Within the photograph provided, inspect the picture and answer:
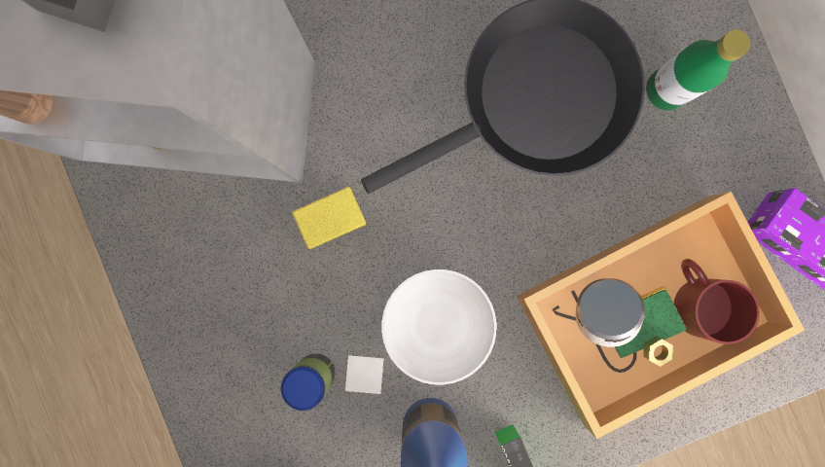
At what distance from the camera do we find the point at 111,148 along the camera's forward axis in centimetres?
106.9

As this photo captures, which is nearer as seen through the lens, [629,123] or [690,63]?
[690,63]

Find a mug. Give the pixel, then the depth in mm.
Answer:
[717,306], 1065 mm

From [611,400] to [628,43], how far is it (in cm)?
48.3

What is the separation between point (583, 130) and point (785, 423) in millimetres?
1244

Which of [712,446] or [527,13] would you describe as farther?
[712,446]

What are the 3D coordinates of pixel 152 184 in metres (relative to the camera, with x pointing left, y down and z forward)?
(0.360, -0.068, 1.078)

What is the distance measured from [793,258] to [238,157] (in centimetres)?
75.7

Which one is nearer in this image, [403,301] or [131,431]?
[403,301]

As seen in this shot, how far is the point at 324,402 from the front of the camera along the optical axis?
1069 millimetres

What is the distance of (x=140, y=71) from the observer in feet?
1.728

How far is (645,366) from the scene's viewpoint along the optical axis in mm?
1067

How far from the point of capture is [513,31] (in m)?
1.073

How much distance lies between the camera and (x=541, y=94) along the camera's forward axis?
1.077 m

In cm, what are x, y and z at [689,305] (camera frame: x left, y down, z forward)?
(-35.8, 9.4, 100.8)

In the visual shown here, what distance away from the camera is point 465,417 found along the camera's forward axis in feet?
3.504

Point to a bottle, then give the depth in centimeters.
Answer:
(696, 70), 92.1 centimeters

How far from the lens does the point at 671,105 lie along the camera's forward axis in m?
1.048

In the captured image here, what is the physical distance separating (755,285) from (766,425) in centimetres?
104.3
